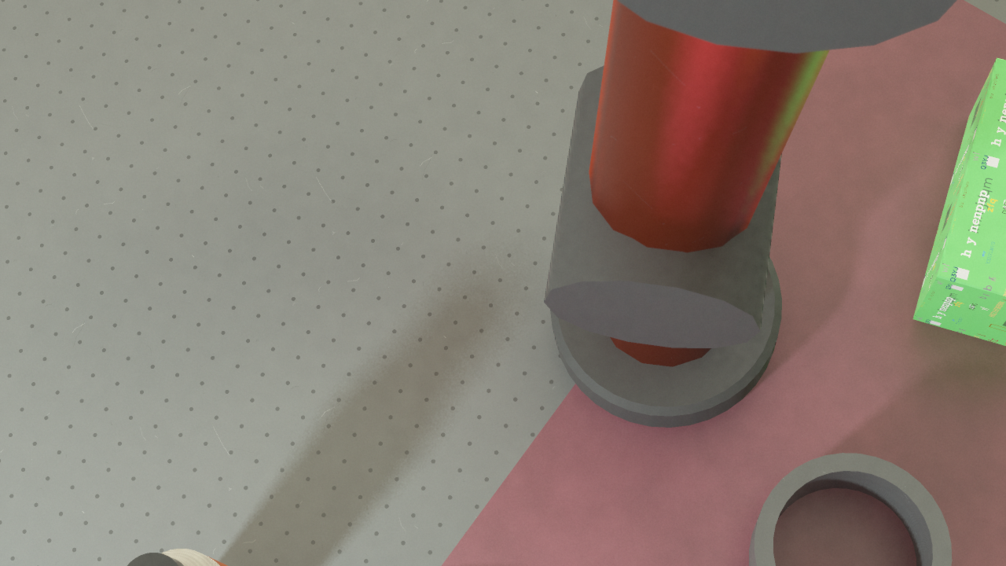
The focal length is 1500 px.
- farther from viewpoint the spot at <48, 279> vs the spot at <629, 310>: spot at <48, 279>
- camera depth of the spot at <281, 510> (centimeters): 81.0
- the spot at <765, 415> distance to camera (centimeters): 79.9
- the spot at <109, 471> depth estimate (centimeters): 82.6
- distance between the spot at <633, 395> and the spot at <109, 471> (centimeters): 29.2
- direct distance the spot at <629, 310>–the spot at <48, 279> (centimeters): 38.8
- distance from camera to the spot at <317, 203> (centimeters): 86.3
